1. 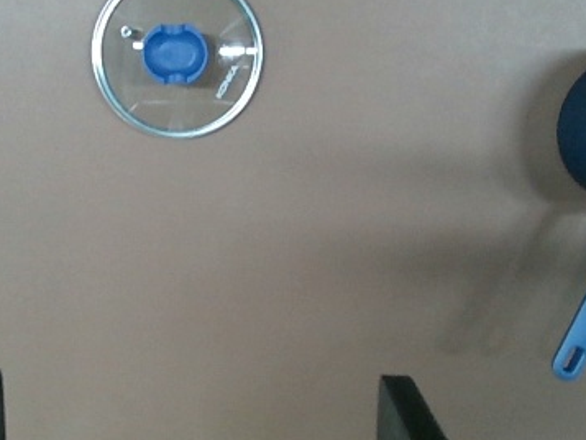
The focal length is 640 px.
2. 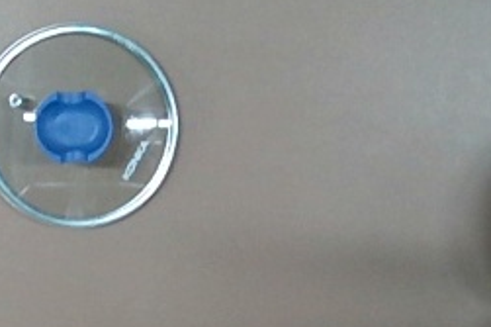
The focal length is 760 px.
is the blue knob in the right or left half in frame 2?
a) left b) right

a

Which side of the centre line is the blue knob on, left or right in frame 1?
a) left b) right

a

